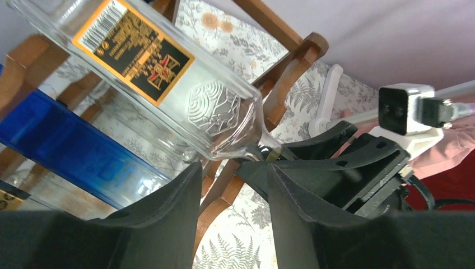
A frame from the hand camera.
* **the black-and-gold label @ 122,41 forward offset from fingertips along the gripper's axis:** 7.9 centimeters
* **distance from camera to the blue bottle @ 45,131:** 24.5 centimeters
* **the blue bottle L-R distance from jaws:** Left by 19.8 centimeters
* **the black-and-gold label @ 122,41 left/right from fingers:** Left by 8.0 centimeters
